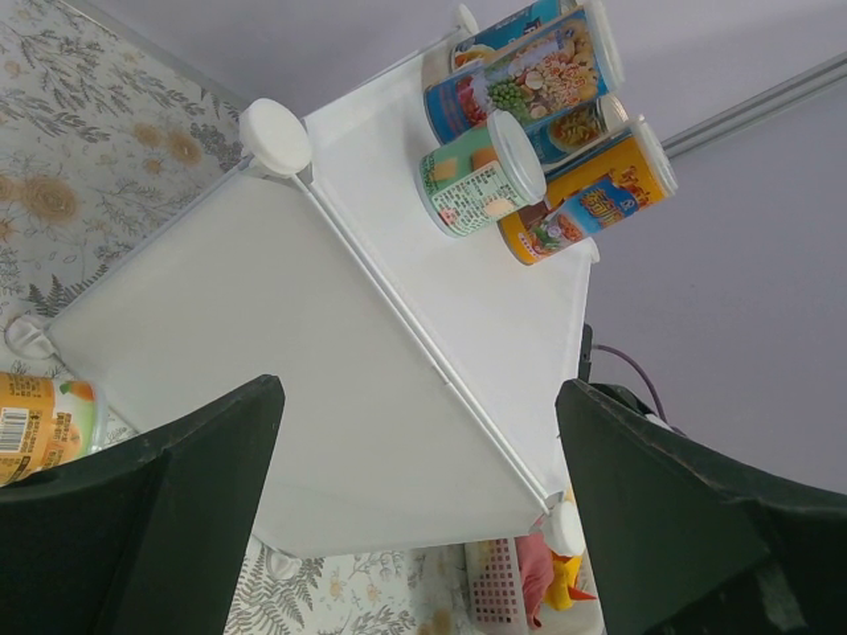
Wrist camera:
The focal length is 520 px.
**Question:** how much to nudge the hand left or right for the orange can at pixel 50,417
[A] 24.3 centimetres right
[B] 24.3 centimetres left
**Answer:** [B] 24.3 centimetres left

**Question:** What's the remaining forward stroke to the orange can at pixel 50,417?
[A] 17.2 centimetres
[B] 34.3 centimetres
[C] 8.6 centimetres
[D] 4.3 centimetres
**Answer:** [C] 8.6 centimetres

